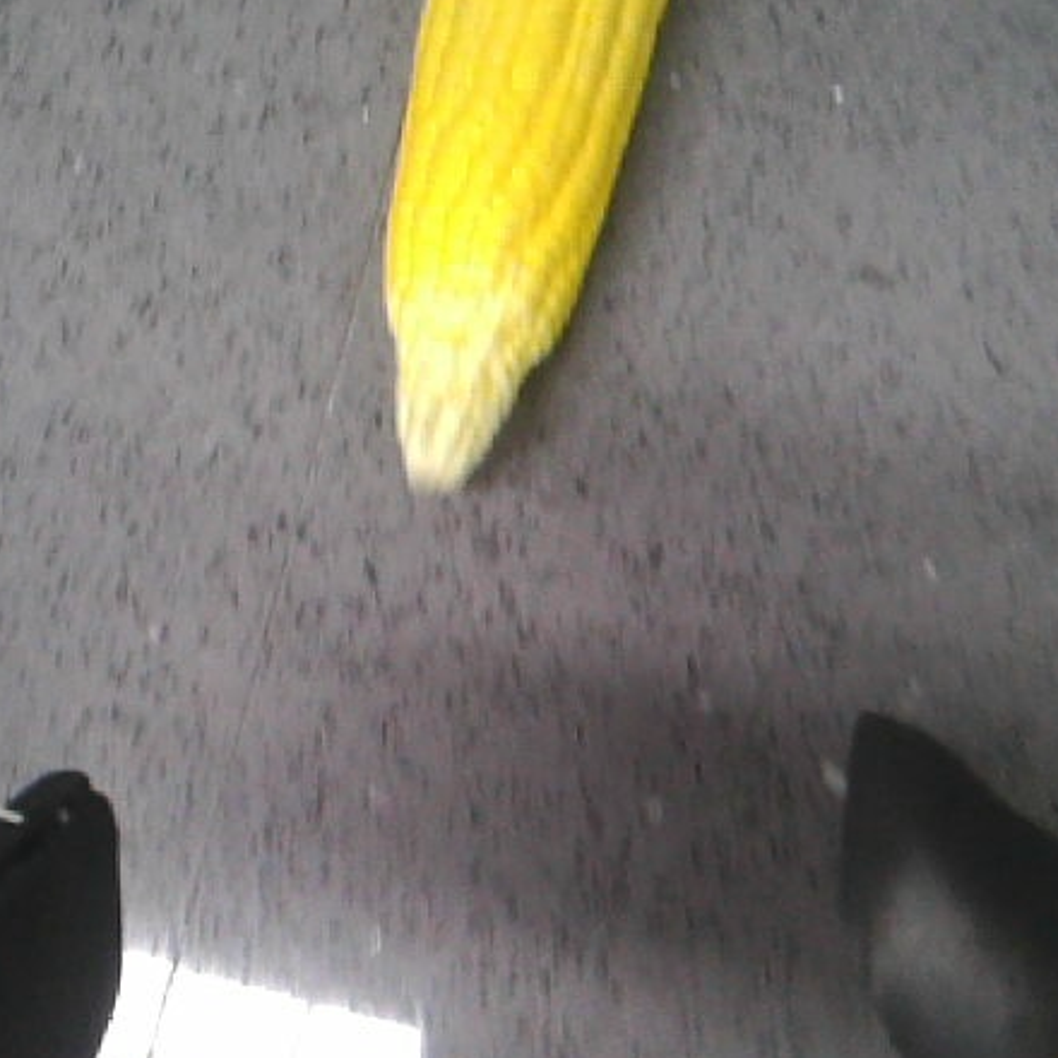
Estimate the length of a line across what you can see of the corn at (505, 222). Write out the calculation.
Actual size ≈ 4.2 cm
Edge pixels: (394, 195), (593, 245)
Apparent size = √((593 - 394)² + (245 - 195)²) = 205 px
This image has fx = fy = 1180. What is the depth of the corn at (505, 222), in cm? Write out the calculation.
Depth = focal length · actual size / apparent size = 1180 · 4.2 / 205 = 24.2 cm
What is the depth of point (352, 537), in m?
0.26
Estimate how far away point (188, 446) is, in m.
0.27
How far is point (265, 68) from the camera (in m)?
0.28
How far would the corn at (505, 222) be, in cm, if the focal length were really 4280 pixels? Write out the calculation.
Depth = focal length · actual size / apparent size = 4280 · 4.2 / 205 = 87.7 cm
